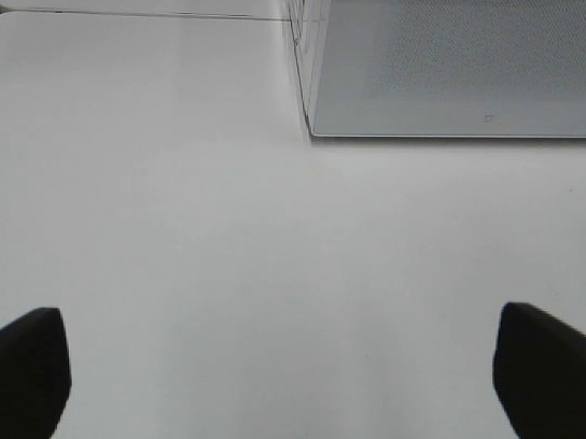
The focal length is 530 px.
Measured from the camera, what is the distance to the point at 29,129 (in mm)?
511

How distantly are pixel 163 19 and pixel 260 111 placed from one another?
0.711ft

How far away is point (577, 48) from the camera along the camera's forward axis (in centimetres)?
46.9

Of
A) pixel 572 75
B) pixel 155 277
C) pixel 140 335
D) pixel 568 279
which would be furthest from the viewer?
pixel 572 75

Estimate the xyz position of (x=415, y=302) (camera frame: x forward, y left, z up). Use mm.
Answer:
(415, -94, -64)

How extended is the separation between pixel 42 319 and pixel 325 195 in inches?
15.27

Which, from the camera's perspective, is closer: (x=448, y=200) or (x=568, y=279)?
(x=568, y=279)

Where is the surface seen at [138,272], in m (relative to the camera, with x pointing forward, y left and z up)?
(0.410, 0.119, -0.041)

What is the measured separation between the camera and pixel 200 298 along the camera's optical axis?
399 mm

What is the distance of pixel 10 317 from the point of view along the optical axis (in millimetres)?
375

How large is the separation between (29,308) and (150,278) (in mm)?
85

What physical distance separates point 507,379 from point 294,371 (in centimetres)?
26.1

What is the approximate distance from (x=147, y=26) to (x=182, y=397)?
481 millimetres

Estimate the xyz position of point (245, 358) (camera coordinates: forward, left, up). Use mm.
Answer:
(370, 33, -96)

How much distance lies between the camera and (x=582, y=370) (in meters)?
0.093

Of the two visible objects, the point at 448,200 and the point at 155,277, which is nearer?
the point at 155,277

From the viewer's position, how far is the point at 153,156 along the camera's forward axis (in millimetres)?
500

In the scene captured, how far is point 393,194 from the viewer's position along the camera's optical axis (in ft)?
1.608

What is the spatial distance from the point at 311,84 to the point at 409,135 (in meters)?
0.115

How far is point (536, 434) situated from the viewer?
10.8 centimetres

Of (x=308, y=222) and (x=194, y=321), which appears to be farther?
(x=308, y=222)

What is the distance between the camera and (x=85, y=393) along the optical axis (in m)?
0.344

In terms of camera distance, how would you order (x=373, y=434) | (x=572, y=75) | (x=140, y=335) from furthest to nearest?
(x=572, y=75) → (x=140, y=335) → (x=373, y=434)
